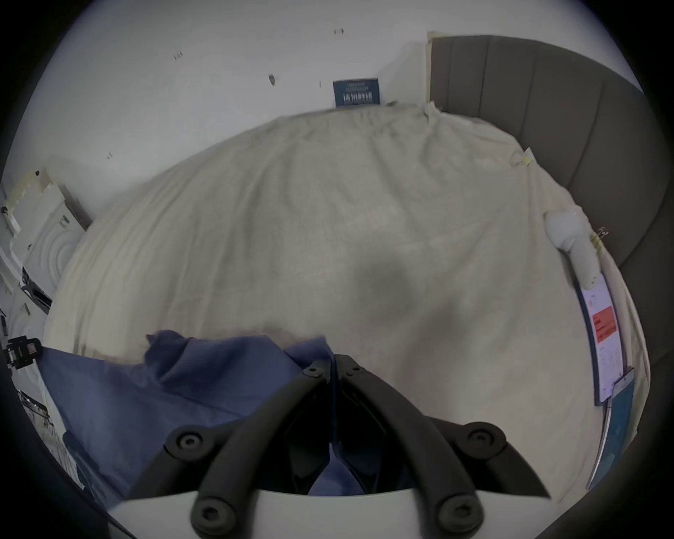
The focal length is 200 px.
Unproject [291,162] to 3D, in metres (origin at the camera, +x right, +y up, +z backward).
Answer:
(-0.080, 0.188, -0.322)

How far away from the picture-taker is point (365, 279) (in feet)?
0.575

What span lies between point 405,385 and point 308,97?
0.887 meters

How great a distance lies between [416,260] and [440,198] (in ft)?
0.336

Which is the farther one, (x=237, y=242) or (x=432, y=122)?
(x=432, y=122)

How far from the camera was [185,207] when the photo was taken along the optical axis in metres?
0.311

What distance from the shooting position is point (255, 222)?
0.790ft

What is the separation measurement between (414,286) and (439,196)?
0.431 feet

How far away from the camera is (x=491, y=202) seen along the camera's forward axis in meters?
0.202

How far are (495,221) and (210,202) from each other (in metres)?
0.422

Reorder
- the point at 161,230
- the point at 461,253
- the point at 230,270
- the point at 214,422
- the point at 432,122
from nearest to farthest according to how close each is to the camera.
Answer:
the point at 214,422, the point at 461,253, the point at 230,270, the point at 161,230, the point at 432,122

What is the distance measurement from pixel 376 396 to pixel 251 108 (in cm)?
91.9

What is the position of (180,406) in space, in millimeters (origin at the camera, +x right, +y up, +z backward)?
(-143, -126, -122)

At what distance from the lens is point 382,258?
0.605ft

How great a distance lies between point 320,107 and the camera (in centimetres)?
63.1

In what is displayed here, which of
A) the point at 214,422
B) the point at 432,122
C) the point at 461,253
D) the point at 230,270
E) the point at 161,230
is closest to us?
the point at 214,422

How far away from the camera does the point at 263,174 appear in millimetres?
313

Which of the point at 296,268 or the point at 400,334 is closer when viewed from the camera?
the point at 400,334

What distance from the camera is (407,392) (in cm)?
12.3

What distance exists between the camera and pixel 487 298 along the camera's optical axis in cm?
14.5

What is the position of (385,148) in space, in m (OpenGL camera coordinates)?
(0.082, 0.207, -0.304)

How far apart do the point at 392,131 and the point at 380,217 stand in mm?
282
